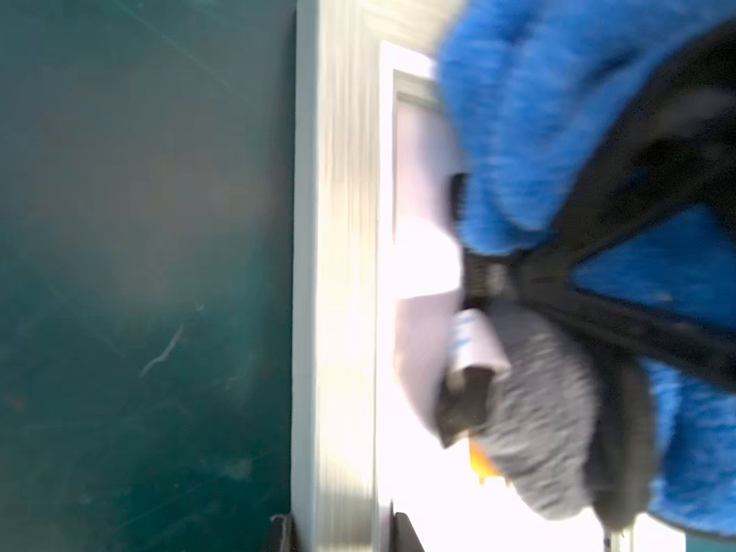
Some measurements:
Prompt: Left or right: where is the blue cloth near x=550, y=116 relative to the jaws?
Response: Right.

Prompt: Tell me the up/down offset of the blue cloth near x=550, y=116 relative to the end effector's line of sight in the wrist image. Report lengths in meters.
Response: 0.088 meters up.

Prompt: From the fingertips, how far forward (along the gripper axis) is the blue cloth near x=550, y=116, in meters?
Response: 0.020 meters.

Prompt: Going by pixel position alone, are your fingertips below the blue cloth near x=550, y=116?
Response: Yes.

